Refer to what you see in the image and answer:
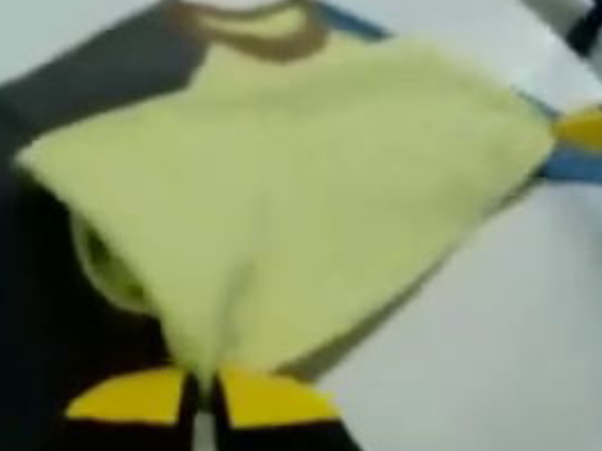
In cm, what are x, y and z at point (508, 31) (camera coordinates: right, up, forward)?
(31.2, 26.2, 62.2)

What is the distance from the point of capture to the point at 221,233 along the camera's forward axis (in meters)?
0.161

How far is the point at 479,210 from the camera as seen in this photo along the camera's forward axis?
10.52 inches

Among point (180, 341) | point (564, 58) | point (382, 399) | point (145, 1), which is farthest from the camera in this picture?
point (564, 58)

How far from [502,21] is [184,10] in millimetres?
538

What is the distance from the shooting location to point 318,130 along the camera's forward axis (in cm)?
22.7

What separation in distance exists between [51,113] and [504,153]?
27.3cm

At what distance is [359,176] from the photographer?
0.223m

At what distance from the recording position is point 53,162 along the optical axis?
5.99 inches

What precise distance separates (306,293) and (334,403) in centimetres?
4.7

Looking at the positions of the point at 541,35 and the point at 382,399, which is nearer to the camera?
the point at 382,399

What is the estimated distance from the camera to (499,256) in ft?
0.938

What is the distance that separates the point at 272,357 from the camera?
0.152 metres

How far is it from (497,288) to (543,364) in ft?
0.177

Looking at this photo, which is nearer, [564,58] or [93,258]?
[93,258]

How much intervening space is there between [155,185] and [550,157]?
0.375 m

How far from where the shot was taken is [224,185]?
6.97 inches

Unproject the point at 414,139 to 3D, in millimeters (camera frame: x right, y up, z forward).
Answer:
(63, 45, 260)

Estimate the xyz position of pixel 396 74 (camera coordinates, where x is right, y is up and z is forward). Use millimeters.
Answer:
(61, 90, 288)

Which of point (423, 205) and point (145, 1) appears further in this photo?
point (145, 1)

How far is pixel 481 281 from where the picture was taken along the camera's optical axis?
0.263 metres

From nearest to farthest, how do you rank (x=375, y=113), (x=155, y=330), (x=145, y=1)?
1. (x=155, y=330)
2. (x=375, y=113)
3. (x=145, y=1)

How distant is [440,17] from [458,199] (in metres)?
0.343
